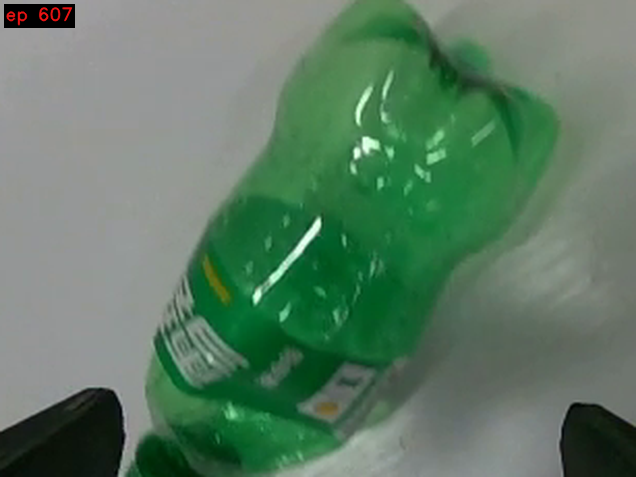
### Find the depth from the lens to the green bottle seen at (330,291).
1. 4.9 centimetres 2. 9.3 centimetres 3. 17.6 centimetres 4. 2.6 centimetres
3

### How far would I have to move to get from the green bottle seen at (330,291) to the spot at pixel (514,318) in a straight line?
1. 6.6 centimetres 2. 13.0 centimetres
1

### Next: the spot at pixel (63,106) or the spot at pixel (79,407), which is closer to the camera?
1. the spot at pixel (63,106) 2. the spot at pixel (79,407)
2

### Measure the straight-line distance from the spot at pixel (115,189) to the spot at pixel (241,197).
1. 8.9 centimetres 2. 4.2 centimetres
1

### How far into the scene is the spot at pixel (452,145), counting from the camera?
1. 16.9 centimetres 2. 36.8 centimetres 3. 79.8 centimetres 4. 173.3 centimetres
1

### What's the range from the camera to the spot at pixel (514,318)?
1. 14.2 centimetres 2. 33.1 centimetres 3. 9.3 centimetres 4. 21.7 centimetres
4

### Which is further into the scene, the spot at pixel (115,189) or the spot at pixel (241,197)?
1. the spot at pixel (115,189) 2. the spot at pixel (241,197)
1

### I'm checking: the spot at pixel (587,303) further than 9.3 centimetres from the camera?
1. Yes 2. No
1

